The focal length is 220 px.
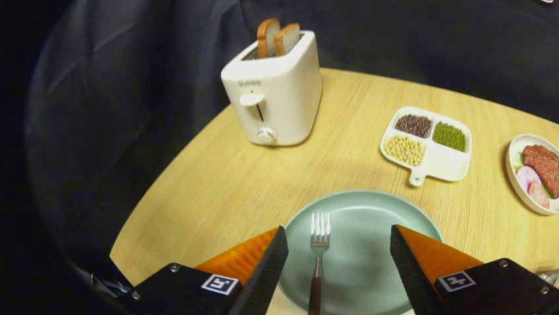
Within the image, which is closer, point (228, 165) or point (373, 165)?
point (373, 165)

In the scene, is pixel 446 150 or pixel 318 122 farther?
pixel 318 122

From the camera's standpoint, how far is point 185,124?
3.132 ft

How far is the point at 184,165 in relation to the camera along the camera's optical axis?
17.78 inches

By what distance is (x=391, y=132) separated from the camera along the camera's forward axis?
35.4 cm

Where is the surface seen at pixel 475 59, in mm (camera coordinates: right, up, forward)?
(503, 304, 342)

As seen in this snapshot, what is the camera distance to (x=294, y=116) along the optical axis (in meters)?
0.354

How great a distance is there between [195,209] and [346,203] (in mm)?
261

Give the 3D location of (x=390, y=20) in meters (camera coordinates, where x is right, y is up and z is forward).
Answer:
(0.282, 0.445, 0.432)

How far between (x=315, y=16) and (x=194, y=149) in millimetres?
609

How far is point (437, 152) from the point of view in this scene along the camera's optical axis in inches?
11.64

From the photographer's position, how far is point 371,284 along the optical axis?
0.676ft

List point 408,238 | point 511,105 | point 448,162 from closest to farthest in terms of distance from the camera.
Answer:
point 408,238 → point 448,162 → point 511,105

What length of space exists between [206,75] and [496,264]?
3.226 feet

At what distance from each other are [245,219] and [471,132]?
1.547 feet

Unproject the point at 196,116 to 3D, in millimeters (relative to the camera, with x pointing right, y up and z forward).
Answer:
(-399, 205, 950)

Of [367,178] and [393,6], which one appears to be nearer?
[367,178]

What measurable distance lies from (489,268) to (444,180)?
285 mm

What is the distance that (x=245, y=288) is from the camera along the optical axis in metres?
0.081

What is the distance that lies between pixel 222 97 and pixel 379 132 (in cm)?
75.2

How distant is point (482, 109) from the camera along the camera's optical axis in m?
0.340

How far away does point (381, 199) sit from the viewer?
265 millimetres

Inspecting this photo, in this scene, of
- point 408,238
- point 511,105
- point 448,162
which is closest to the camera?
point 408,238
